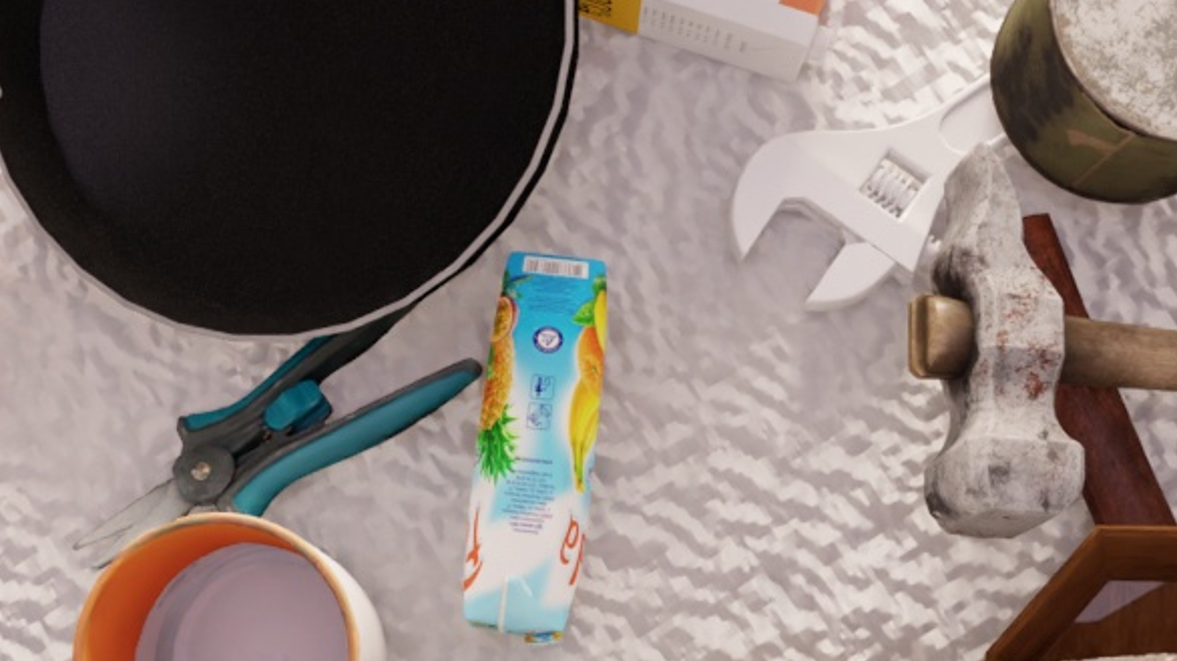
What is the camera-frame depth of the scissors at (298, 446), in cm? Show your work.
Edge pixels: (97, 567), (463, 361)
Real size across the line of sight ≈ 14.2 cm
Apparent size = √((463 − 97)² + (567 − 361)²) = 420 px
Focal length ≈ 1840 px
Depth = focal length × real size / apparent size = 1840 × 14.2 / 420 = 62.2 cm
